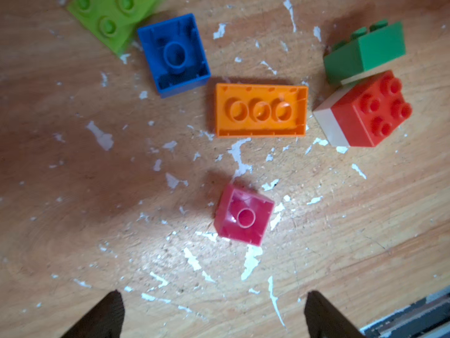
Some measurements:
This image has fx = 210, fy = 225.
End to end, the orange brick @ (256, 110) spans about six centimetres.
